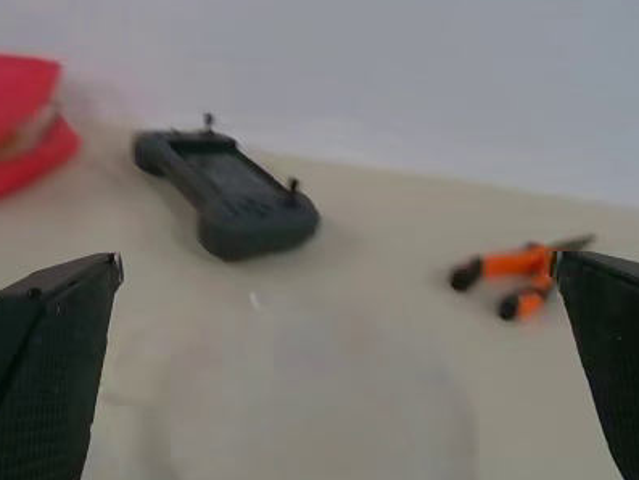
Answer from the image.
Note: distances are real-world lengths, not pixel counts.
The distance of the spot at (102,174) from the spot at (311,206) is about 191 mm.
The straight-line distance between the spot at (474,250) and the spot at (124,147) is 334 mm.
Checking the spot at (124,147) against the spot at (617,314), the farther from the camera turns out to be the spot at (124,147).
From the camera's viewpoint, the farther of the spot at (214,219) and the spot at (102,174) is the spot at (102,174).
In camera coordinates, the spot at (311,206) has a depth of 497 mm.
Measured from the camera, the spot at (7,157) is 501 mm away.
The distance separating the spot at (617,314) and the spot at (7,157) is roughly 516 mm.
